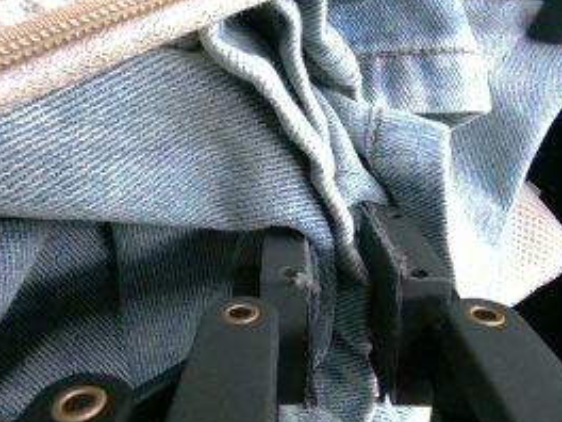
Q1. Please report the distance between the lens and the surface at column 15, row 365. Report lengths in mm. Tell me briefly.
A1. Depth: 99 mm.

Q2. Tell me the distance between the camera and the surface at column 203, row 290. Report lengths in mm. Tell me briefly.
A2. It's roughly 121 mm from the lens.

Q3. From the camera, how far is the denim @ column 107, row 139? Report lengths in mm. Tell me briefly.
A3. The denim @ column 107, row 139 sits about 80 mm away.

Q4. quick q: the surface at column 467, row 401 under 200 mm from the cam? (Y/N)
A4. Y

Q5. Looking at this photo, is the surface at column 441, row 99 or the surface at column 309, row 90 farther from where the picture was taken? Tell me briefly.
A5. the surface at column 441, row 99

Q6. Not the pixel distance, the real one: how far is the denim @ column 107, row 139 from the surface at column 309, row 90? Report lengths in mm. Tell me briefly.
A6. roughly 39 mm

